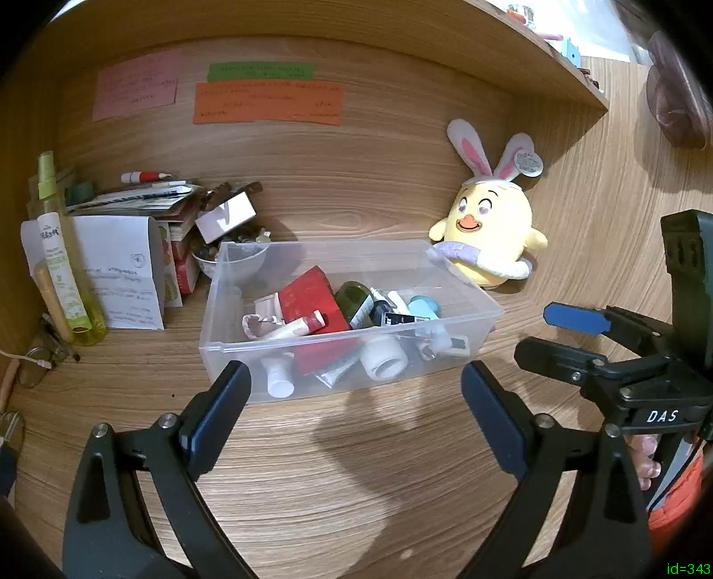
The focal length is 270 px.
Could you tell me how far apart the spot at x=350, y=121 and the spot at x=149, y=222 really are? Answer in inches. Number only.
11.7

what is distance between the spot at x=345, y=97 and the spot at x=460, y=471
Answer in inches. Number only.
17.9

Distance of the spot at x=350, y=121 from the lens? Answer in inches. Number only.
13.6

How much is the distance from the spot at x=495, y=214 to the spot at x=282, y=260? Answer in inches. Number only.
11.7

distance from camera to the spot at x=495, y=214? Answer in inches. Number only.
13.8

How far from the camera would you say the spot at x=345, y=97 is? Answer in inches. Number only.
12.7

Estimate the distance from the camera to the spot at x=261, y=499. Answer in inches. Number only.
5.4

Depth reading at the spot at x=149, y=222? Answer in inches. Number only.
7.8

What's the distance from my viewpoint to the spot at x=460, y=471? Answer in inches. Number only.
6.7

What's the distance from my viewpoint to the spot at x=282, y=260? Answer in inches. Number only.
12.1

